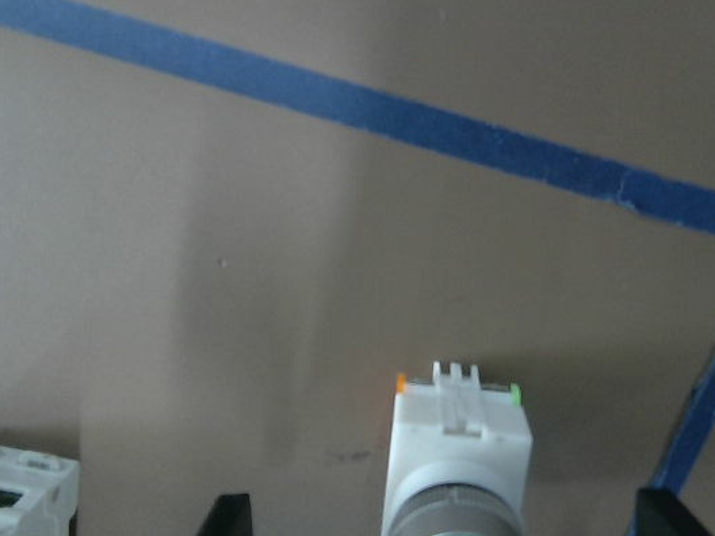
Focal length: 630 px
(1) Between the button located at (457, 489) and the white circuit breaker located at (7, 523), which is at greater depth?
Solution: white circuit breaker
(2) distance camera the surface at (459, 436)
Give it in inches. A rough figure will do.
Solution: 5
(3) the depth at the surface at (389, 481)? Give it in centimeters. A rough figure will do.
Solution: 13
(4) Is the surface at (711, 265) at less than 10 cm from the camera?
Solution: no
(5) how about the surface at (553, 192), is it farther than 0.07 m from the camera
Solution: yes
